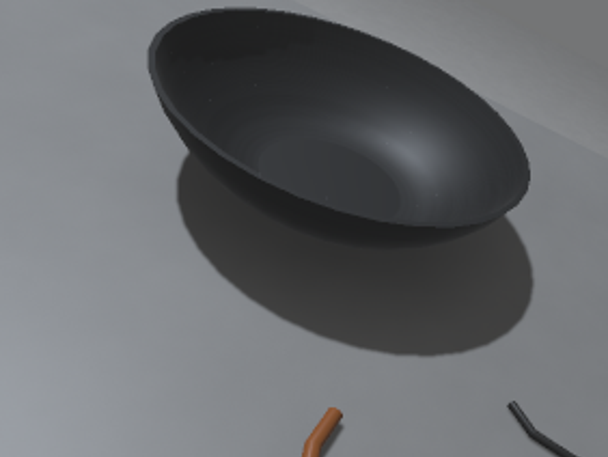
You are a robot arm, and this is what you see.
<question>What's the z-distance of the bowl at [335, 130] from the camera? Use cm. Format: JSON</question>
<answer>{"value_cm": 37.4}</answer>
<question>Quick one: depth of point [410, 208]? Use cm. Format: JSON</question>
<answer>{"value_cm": 33.1}</answer>
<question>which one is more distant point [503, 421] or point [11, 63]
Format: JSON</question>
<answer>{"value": "point [11, 63]"}</answer>
